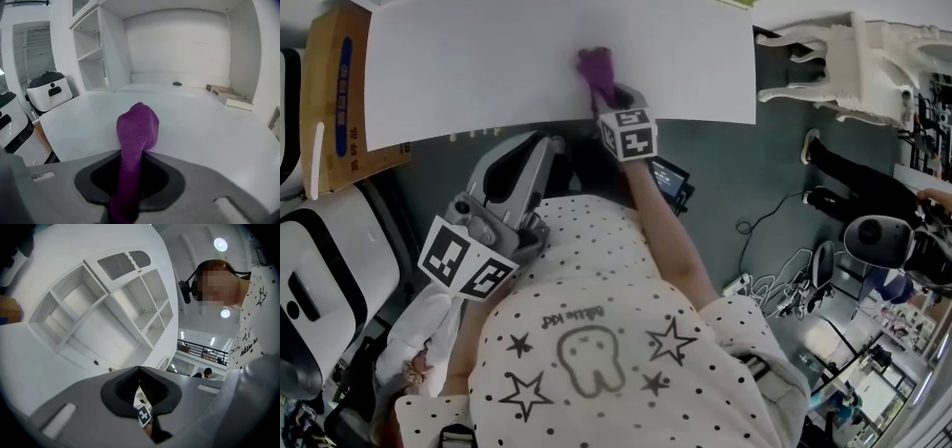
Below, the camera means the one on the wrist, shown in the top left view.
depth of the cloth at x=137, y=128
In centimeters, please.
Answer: Close to 10.7 centimeters.
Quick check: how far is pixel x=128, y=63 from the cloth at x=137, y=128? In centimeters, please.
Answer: roughly 56.8 centimeters
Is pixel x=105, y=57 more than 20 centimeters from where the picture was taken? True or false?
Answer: True.
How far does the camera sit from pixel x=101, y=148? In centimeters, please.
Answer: Depth: 13.0 centimeters.
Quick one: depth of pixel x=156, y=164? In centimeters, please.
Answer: 6.9 centimeters or so.
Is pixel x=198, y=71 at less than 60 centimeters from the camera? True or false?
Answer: True.
